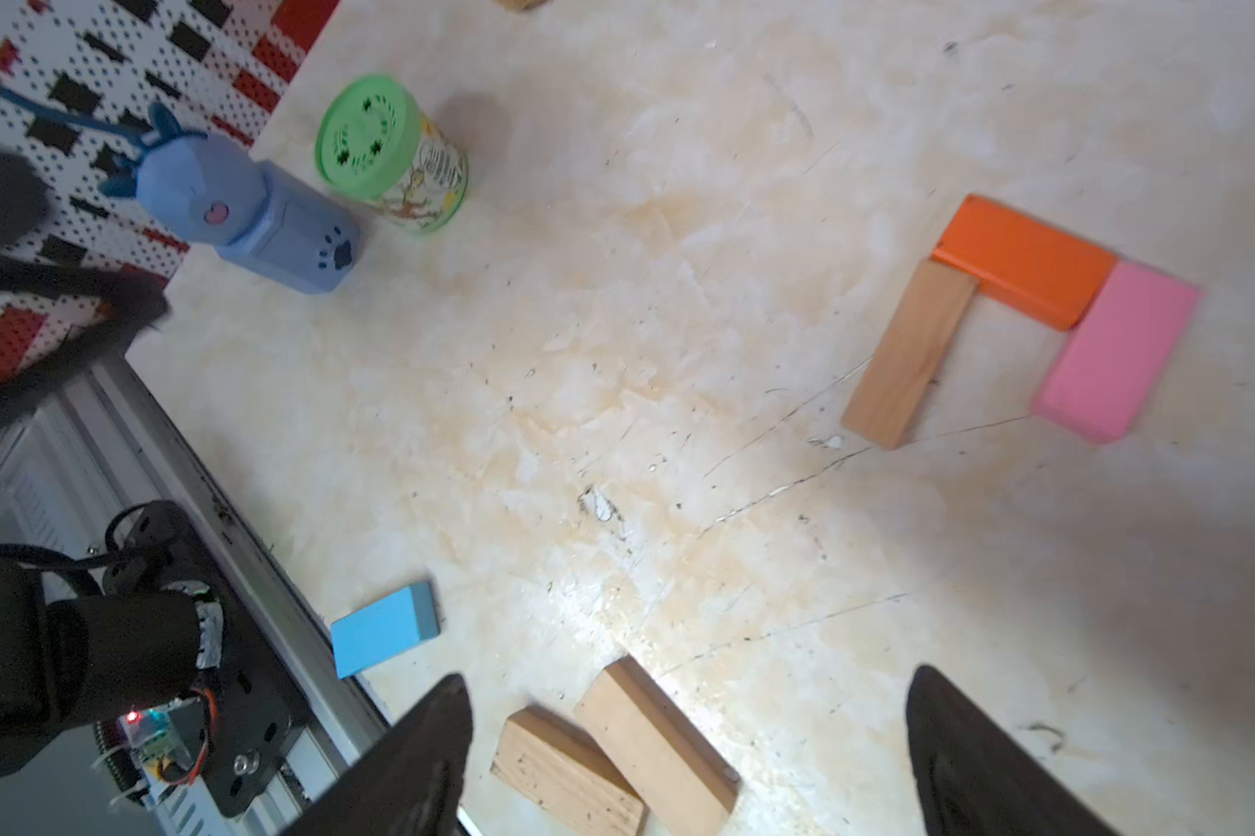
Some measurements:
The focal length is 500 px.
Let me know whether the blue block at (395, 625) exceeds 17 millimeters in width. (yes/no) Answer: yes
length the blue block at (395, 625) please
No need to be exact. Answer: roughly 63 millimeters
Distance of the blue block at (395, 625) relative to the orange block at (1038, 270)? No need to be exact. Answer: roughly 342 millimeters
